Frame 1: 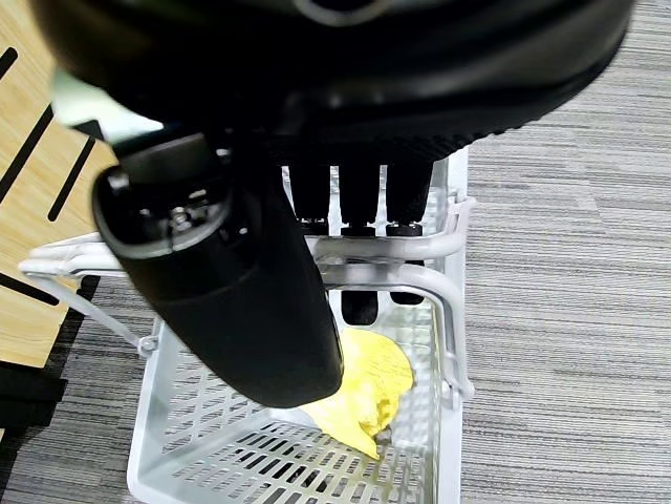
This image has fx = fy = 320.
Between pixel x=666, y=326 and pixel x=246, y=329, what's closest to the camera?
Pixel x=246, y=329.

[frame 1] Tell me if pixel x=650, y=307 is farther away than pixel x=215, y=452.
Yes.

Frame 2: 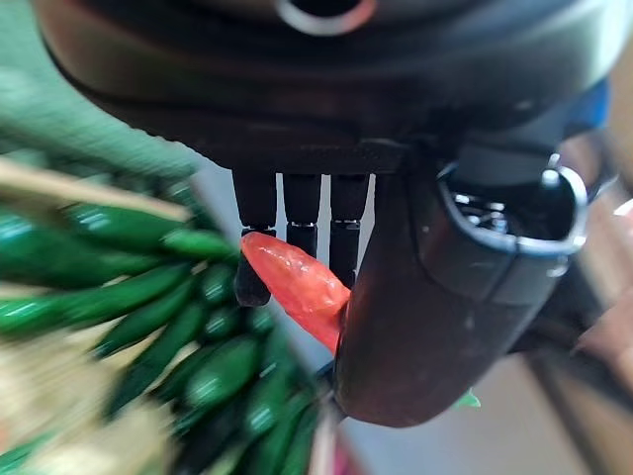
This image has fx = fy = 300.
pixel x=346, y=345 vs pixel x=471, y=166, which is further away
Pixel x=346, y=345.

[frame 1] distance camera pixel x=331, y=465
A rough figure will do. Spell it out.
Thirty-two centimetres.

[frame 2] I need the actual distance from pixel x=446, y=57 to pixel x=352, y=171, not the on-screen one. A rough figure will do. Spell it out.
Four centimetres.

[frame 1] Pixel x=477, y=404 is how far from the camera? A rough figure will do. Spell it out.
Fifty-five centimetres.

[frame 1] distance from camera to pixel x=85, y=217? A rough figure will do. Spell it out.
Sixty-one centimetres.

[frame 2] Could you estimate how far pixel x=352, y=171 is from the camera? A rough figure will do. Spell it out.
Eight centimetres.

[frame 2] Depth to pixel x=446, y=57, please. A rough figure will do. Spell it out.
Four centimetres.

